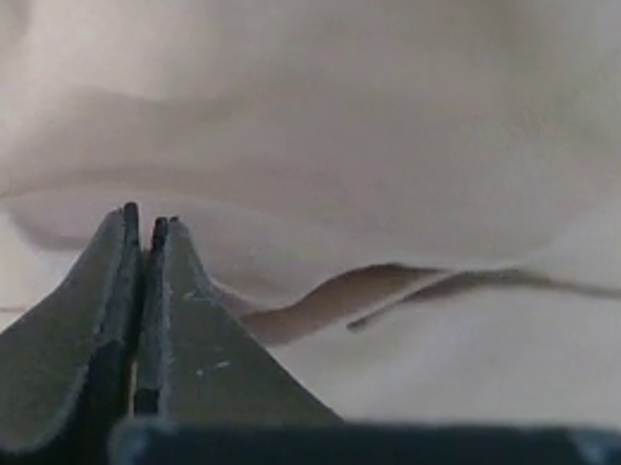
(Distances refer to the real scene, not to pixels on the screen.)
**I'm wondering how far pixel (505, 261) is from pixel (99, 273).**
approximately 0.147 m

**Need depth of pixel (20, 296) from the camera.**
approximately 0.227 m

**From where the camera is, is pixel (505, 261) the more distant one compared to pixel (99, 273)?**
yes

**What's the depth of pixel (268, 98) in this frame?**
approximately 0.217 m

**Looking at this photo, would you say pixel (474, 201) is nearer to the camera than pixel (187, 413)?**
no

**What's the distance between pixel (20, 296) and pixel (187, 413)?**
approximately 0.161 m

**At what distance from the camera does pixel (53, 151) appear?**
approximately 0.207 m

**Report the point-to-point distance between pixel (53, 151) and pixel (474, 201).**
approximately 0.101 m

